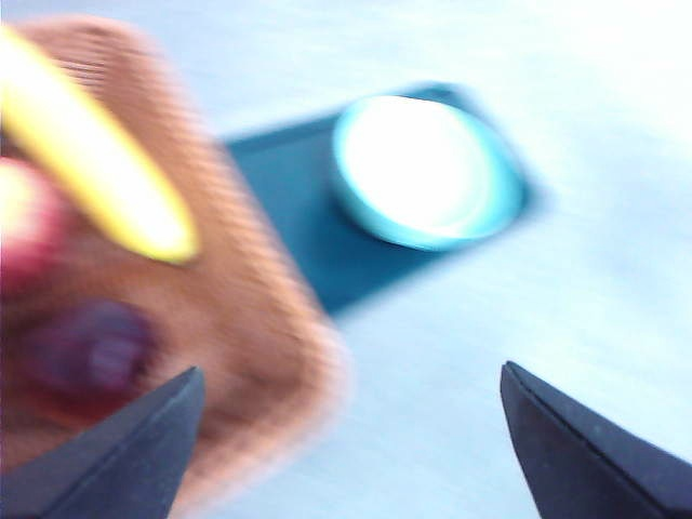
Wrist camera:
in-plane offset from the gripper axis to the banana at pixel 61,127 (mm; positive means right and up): (-159, 45)
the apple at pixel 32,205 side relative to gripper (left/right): left
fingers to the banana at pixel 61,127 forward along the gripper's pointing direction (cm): 17.0
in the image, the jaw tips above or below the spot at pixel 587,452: above
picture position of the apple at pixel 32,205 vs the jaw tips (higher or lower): higher
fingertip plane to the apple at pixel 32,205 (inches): 4.9
